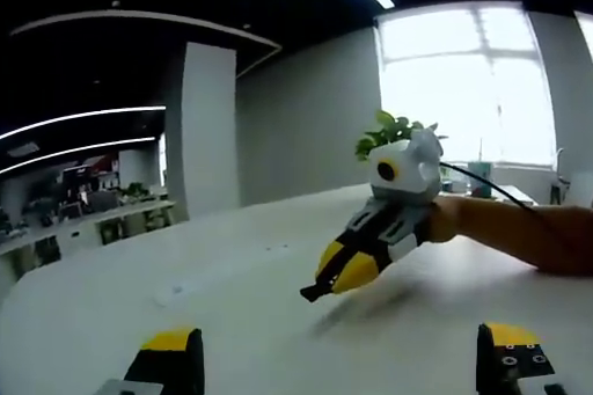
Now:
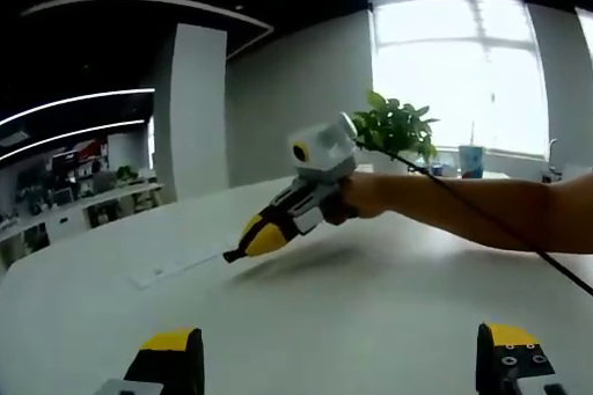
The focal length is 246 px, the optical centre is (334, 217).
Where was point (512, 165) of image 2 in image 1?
[520, 176]
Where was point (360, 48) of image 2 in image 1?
[367, 65]
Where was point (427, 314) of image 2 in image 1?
[441, 327]
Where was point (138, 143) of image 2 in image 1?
[149, 159]
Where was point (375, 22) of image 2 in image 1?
[381, 38]
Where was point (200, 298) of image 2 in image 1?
[223, 315]
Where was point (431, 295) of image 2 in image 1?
[444, 310]
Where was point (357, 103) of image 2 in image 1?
[366, 122]
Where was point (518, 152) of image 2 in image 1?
[525, 163]
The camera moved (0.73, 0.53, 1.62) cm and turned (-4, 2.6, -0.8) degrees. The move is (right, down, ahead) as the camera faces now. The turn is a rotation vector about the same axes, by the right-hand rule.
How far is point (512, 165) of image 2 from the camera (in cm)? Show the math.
In image 1: (520, 176)
Lens distortion: too large to triangulate
Depth by eye ≈ 171.2 cm
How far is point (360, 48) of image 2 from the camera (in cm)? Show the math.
In image 1: (367, 65)
Lens distortion: too large to triangulate
Depth by eye ≈ 209.3 cm
